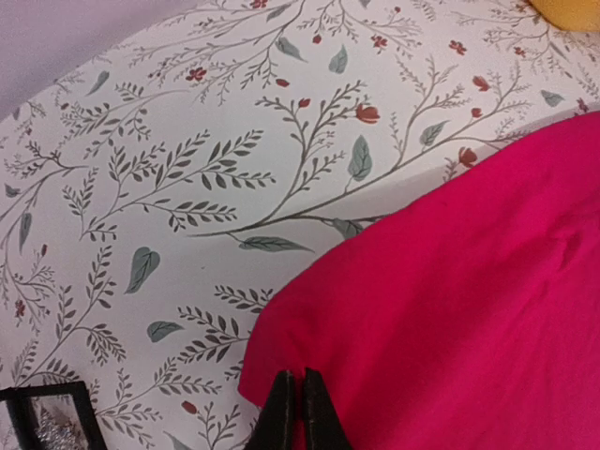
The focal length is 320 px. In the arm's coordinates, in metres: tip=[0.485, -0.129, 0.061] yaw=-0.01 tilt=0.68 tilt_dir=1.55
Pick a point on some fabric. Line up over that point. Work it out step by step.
Fabric: at (403, 347)
Where the gripper would land: (297, 348)
Offset right in the picture ≈ 0.049 m
Offset up in the picture ≈ 0.002 m
Picture right, in the arm's axes = (cos(yaw), sin(yaw)) = (cos(-0.01), sin(-0.01)) = (1.000, -0.010)
Picture up, in the arm's axes = (-sin(yaw), cos(yaw)) = (0.010, 1.000)
Move = offset right × picture right + offset up × picture up = 0.049 × (1.000, -0.010) + 0.002 × (0.010, 1.000) = (0.049, 0.002) m
Target = tip + move = (0.485, -0.129) + (0.049, 0.002) = (0.534, -0.127) m
Length of the move = √(0.049² + 0.002²) = 0.049 m
Lined up already (within 0.02 m)? 0.049 ≥ 0.02, so no
